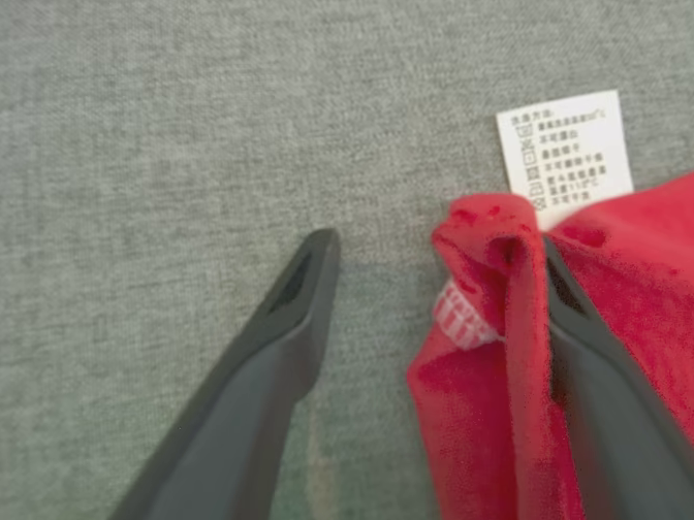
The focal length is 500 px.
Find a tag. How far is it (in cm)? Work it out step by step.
Position in the image: (566, 149)
Endpoints: (555, 100), (577, 208)
Size in pixels = sqrt((577 - 555)**2 + (208 - 100)**2) = 110 px
Actual size ~ 2.4 cm
Depth = focal length * actual size / size in pixels = 500 * 2.4 / 110 = 10.9 cm
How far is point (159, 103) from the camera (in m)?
0.099
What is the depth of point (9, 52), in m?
0.099
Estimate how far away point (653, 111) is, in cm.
11.1
